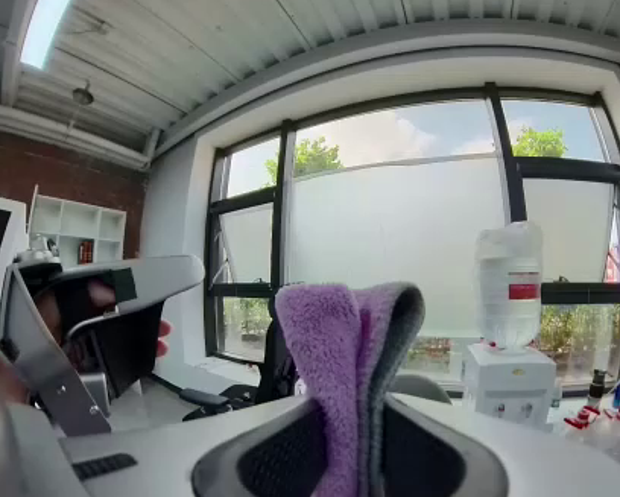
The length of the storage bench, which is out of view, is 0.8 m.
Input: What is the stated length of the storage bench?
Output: The stated length of the storage bench is 0.8 m.
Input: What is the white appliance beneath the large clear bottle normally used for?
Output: Dispensing drinking water
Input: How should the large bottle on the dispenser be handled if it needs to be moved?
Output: It should be lifted with a firm grip on both sides and kept steady to avoid spilling its contents.
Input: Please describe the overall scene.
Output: The photo shows a bright indoor room with large dark-framed windows, a corrugated ceiling and a brick wall with white shelving on the left. A gripper in the foreground holds a soft purple and grey cloth, while a water dispenser stands to the right. Greenery and a partly cloudy sky are visible outside.
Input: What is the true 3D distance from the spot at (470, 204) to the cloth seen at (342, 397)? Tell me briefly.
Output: About 1.53 meters, straight-line.
